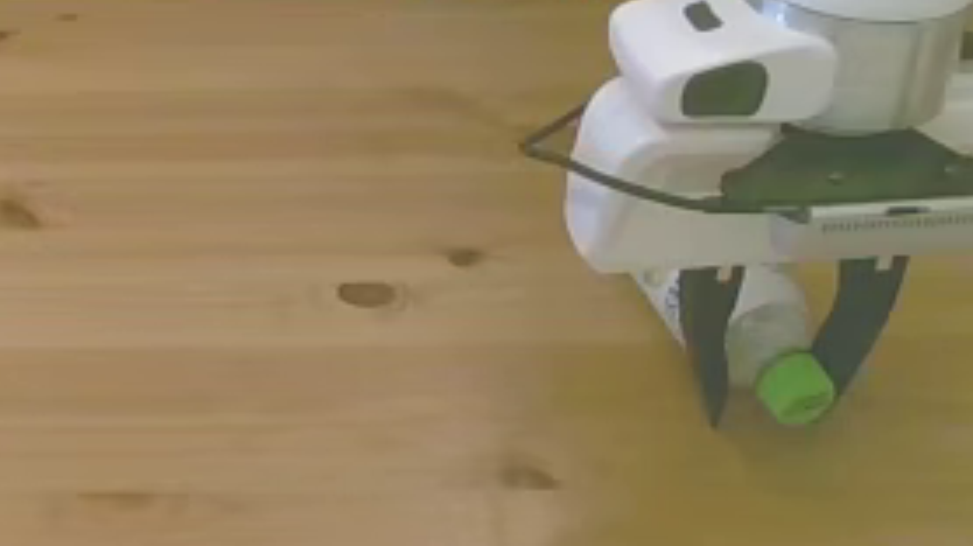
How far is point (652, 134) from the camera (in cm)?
51.8
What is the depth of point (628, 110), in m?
0.53
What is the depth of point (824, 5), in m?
0.49
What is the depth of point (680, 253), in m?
0.56
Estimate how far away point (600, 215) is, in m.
0.54
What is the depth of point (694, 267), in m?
0.57
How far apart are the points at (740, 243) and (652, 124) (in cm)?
7.8
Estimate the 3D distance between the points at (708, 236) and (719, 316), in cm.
5.0
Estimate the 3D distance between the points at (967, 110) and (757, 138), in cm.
8.9
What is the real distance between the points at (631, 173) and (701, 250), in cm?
5.5
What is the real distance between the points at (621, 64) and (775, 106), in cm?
5.9
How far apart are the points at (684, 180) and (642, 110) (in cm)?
3.9
